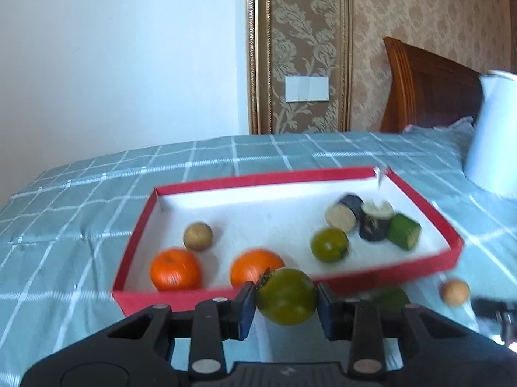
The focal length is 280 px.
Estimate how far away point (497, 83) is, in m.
0.33
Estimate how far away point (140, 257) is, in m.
0.24
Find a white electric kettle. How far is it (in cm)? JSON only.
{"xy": [502, 156], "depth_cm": 37.2}
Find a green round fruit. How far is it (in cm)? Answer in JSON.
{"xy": [285, 293], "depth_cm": 13.3}
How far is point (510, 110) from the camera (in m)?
0.33
